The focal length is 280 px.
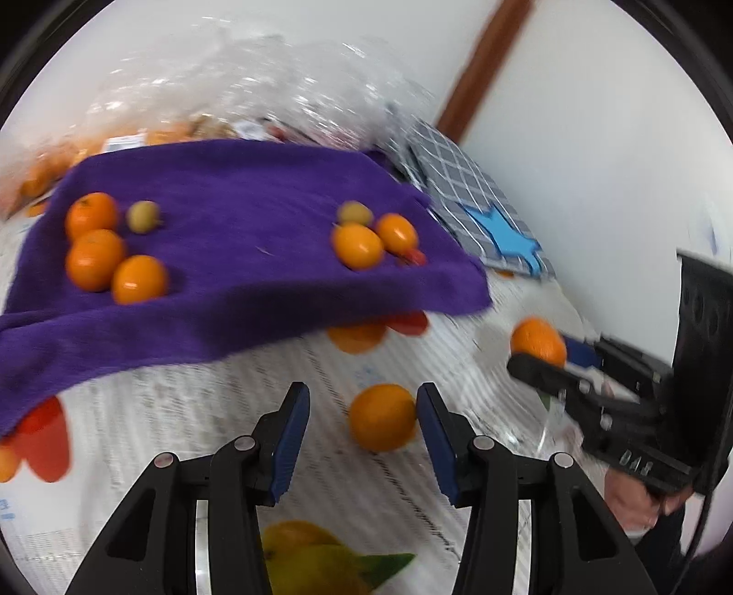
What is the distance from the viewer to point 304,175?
0.27 m

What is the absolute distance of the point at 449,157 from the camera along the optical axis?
39.5cm

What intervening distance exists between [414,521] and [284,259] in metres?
0.18

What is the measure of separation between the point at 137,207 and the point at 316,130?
0.25m

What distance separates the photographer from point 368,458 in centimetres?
12.8

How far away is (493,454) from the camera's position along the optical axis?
2.60 inches

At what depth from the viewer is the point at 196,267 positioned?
0.501 feet

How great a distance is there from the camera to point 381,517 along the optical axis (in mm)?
109

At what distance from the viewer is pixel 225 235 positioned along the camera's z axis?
7.04 inches

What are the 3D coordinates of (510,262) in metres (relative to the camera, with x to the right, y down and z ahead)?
(0.180, -0.066, 0.303)

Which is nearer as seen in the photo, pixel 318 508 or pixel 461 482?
pixel 461 482

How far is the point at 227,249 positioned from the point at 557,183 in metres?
0.60

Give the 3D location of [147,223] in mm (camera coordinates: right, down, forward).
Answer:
(-146, -65, 144)

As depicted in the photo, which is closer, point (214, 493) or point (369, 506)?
point (214, 493)

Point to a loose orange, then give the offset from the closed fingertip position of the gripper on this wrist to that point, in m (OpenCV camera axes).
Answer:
[384, 417], offset (0.009, 0.005, -0.023)

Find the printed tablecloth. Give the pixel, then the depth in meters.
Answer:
(183,412), 0.107 meters

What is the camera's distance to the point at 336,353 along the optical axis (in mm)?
162

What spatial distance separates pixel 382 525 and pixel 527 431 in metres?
0.13

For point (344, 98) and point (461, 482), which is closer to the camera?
point (461, 482)
